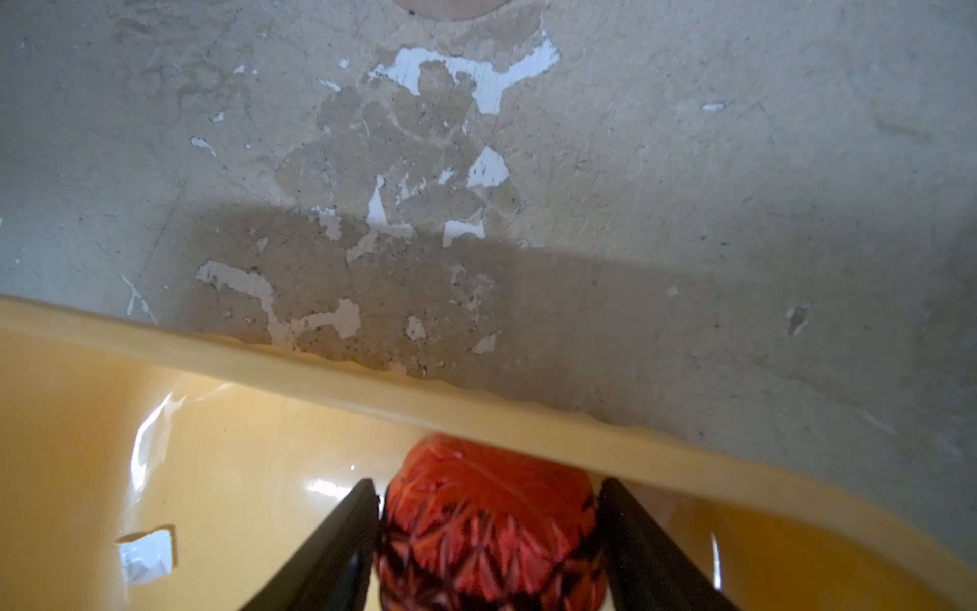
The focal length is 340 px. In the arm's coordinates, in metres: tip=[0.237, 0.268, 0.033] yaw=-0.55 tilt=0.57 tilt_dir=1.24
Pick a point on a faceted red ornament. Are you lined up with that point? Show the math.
Faceted red ornament: at (490, 514)
Where the gripper would land: (488, 500)
Offset right in the image ≈ 0.004 m
Offset up in the image ≈ 0.009 m (as if seen from straight overhead; perspective puts the point's pixel below the landing spot)
Image right, in the arm's axes = (cos(yaw), sin(yaw)) = (cos(-0.55), sin(-0.55)) = (0.853, -0.523)
Image up, in the arm's axes = (-sin(yaw), cos(yaw)) = (0.523, 0.853)
Move = offset right · image right + offset up · image up = 0.004 · (0.853, -0.523) + 0.009 · (0.523, 0.853) = (0.008, 0.006) m
Goal = tip + move = (0.237, 0.268) + (0.008, 0.006) = (0.245, 0.274) m
Length of the move = √(0.008² + 0.006²) = 0.010 m
Lined up (within 0.02 m)? 0.010 < 0.02, so yes
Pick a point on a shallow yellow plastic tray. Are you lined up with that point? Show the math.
Shallow yellow plastic tray: at (208, 438)
Where the gripper would land: (488, 500)
Offset right in the image ≈ -0.109 m
Offset up in the image ≈ 0.006 m
Image right, in the arm's axes = (cos(yaw), sin(yaw)) = (cos(-0.55), sin(-0.55)) = (0.853, -0.523)
Image up, in the arm's axes = (-sin(yaw), cos(yaw)) = (0.523, 0.853)
Move = offset right · image right + offset up · image up = -0.109 · (0.853, -0.523) + 0.006 · (0.523, 0.853) = (-0.090, 0.062) m
Goal = tip + move = (0.237, 0.268) + (-0.090, 0.062) = (0.147, 0.330) m
Length of the move = √((-0.090)² + 0.062²) = 0.109 m
Lined up (within 0.02 m)? 0.109 ≥ 0.02, so no
